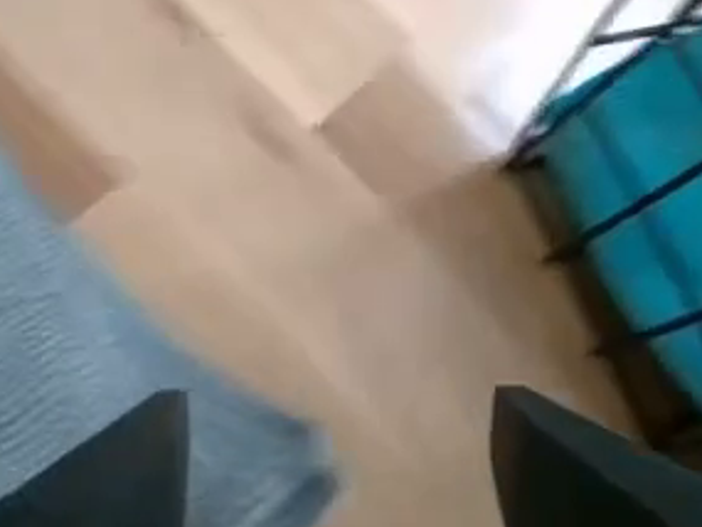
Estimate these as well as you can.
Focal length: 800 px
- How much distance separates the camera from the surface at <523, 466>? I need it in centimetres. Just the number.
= 9.6
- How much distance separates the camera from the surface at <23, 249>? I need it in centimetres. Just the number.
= 15.1
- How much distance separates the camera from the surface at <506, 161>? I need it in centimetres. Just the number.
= 21.5
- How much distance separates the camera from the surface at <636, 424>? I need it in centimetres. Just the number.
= 20.3
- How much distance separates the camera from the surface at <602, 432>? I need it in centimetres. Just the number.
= 9.2
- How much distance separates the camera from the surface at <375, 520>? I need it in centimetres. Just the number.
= 16.3
